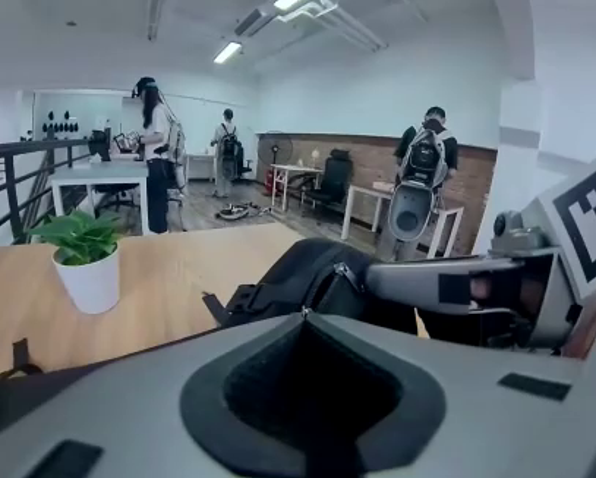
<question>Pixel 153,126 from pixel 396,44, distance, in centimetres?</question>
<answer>325.2</answer>
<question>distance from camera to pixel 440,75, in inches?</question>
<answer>77.3</answer>
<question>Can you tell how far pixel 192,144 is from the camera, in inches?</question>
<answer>188.9</answer>
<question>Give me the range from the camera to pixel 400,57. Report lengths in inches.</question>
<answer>88.4</answer>
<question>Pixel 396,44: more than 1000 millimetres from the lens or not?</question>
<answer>yes</answer>
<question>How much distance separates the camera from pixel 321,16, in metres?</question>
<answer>1.898</answer>
